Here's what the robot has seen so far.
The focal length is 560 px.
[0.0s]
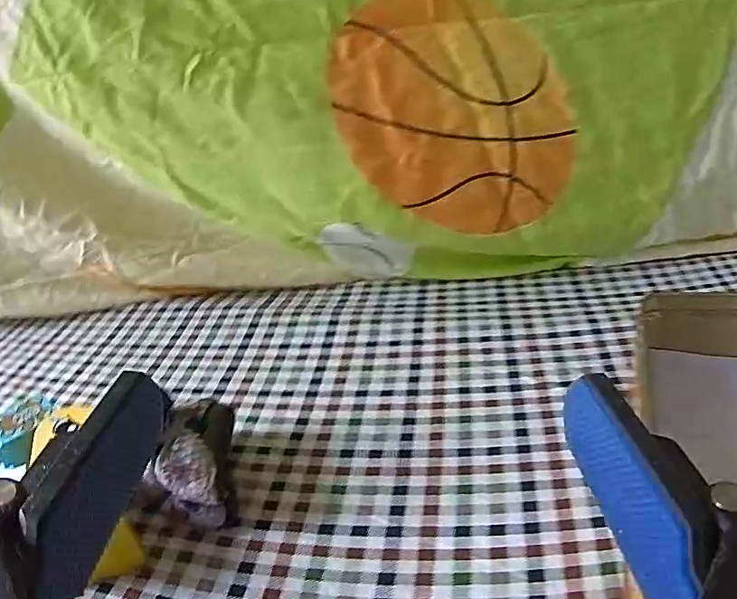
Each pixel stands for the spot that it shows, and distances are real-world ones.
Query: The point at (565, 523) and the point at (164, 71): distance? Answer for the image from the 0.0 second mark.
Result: 0.334 m
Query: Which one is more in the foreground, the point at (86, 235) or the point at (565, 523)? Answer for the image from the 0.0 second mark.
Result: the point at (565, 523)
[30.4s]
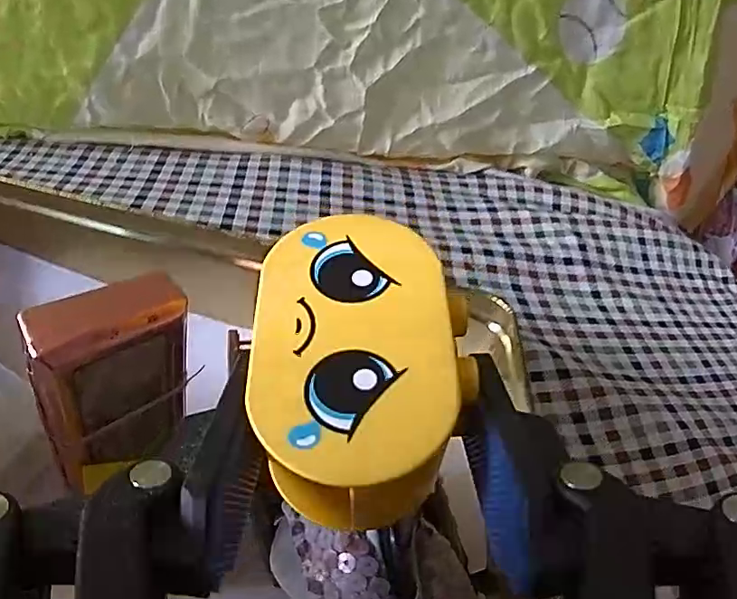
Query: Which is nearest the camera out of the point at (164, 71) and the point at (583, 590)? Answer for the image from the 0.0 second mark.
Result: the point at (583, 590)
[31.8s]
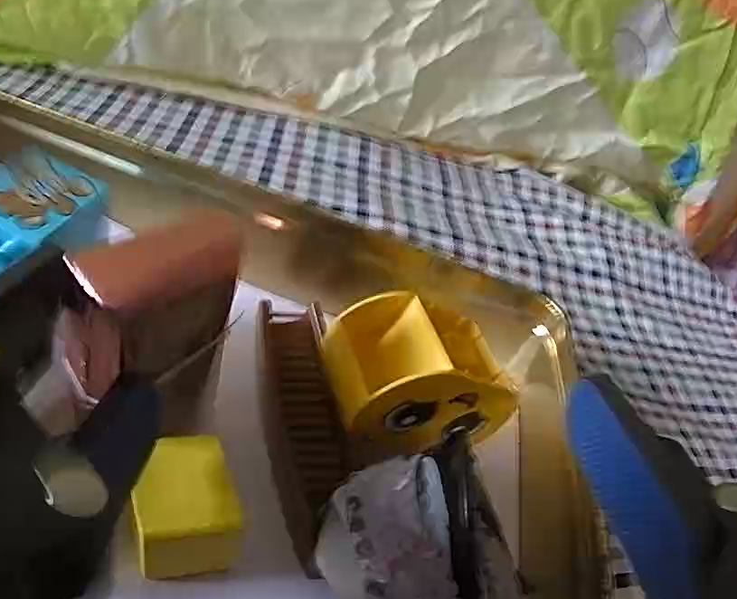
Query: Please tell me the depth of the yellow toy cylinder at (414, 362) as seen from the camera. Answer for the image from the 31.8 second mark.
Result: 0.155 m
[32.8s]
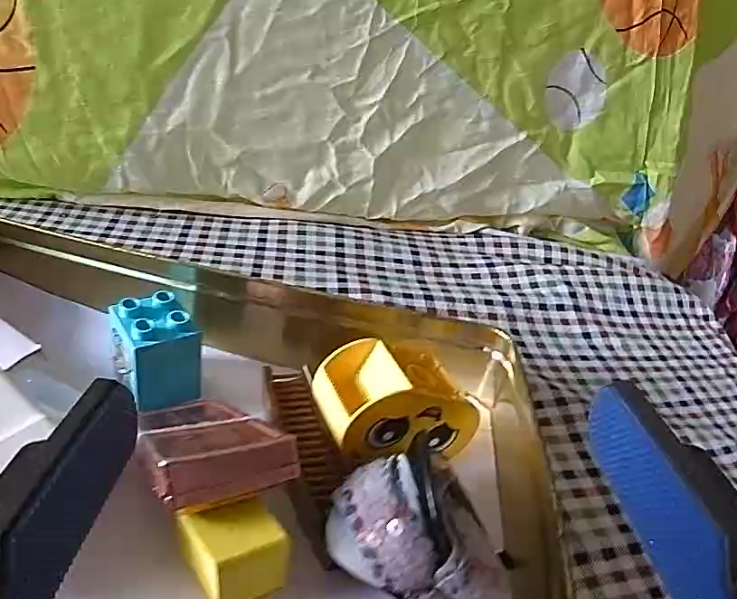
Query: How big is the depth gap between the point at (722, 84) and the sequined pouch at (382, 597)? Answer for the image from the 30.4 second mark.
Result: 0.319 m
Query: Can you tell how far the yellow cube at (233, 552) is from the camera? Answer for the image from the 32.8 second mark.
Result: 0.146 m
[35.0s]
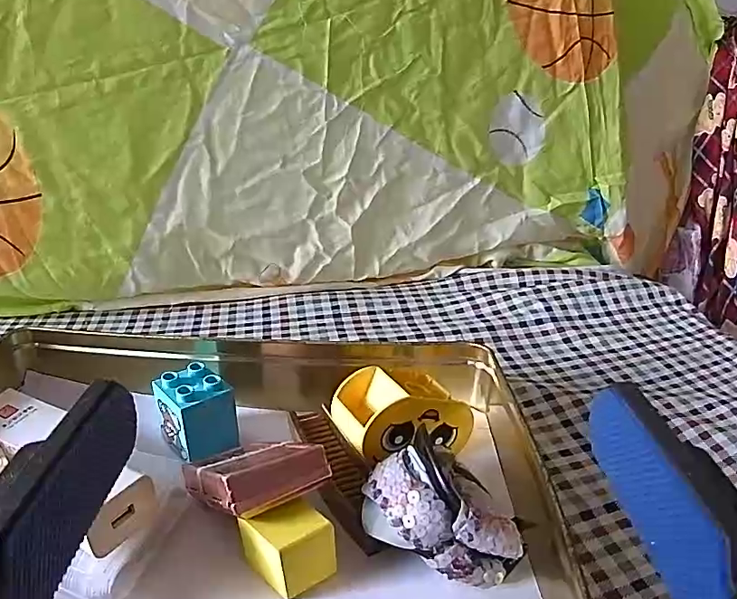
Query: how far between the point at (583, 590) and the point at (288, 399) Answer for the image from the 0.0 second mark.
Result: 0.189 m
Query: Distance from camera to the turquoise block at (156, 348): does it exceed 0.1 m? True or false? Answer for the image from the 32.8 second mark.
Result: true
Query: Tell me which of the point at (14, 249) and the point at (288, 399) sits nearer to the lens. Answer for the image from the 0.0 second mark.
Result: the point at (288, 399)
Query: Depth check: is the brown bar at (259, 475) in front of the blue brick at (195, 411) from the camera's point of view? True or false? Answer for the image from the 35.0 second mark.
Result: true
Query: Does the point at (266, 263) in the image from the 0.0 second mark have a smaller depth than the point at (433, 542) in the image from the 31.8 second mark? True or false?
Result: false
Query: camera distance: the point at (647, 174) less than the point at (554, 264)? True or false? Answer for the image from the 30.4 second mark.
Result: false
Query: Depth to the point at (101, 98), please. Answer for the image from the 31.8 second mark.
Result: 0.312 m
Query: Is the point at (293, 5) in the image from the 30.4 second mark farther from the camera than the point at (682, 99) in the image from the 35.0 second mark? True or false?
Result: false
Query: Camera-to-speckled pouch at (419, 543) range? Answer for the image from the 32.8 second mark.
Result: 0.147 m
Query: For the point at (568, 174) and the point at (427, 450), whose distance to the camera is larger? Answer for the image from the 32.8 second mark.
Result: the point at (568, 174)
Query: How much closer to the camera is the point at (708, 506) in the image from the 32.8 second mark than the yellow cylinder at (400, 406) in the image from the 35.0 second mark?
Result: 0.170 m
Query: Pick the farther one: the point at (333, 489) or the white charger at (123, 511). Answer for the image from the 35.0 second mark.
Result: the point at (333, 489)
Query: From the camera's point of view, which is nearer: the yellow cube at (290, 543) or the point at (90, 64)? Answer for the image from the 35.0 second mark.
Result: the yellow cube at (290, 543)
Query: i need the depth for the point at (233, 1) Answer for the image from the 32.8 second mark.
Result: 0.318 m
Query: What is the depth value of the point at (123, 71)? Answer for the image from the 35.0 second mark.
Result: 0.360 m
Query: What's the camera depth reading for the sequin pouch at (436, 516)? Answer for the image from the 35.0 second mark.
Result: 0.187 m
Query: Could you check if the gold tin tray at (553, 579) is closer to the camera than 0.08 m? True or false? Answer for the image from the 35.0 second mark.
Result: false
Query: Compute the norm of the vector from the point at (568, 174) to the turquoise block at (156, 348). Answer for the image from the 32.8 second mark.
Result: 0.369 m
